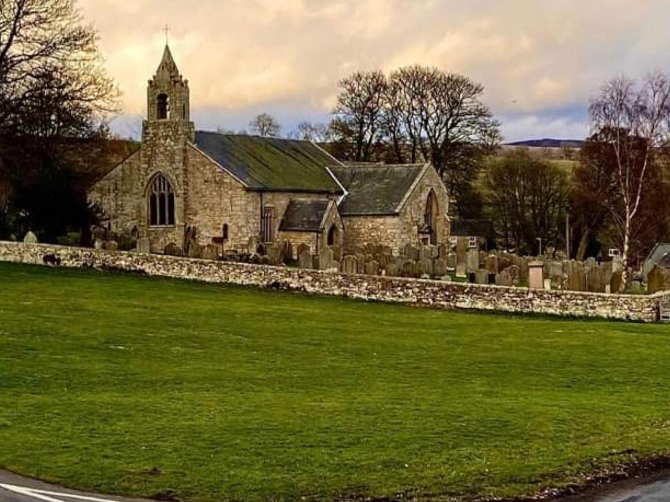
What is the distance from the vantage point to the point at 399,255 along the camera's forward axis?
49938mm

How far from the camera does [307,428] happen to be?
579 inches

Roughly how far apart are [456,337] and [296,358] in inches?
248

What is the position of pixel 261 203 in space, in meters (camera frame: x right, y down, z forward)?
(-3.89, -2.51, 52.34)

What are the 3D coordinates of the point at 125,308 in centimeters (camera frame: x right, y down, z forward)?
(-619, 169, 2902)

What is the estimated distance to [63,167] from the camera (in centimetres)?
4625

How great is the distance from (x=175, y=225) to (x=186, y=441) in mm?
40346

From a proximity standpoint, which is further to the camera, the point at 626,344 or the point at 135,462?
the point at 626,344

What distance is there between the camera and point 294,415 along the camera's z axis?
15.6 metres

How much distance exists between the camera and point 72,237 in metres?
47.7

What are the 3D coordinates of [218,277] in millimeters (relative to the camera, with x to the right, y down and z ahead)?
(-4457, 1013, 37562)

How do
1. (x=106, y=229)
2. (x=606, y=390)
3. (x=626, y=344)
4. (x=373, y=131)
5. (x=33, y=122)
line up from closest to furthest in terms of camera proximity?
(x=606, y=390)
(x=626, y=344)
(x=33, y=122)
(x=106, y=229)
(x=373, y=131)

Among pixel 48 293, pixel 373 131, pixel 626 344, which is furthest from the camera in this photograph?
pixel 373 131

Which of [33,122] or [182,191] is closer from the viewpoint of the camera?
[33,122]

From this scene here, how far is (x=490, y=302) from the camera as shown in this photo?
3300cm

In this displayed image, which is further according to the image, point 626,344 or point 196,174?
point 196,174

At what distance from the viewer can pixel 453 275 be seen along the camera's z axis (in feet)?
145

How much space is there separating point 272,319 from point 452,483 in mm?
16354

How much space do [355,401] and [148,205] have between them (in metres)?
39.2

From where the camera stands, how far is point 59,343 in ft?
71.5

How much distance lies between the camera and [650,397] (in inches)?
730

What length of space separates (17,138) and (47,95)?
2342 millimetres

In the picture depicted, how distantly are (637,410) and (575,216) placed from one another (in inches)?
2324
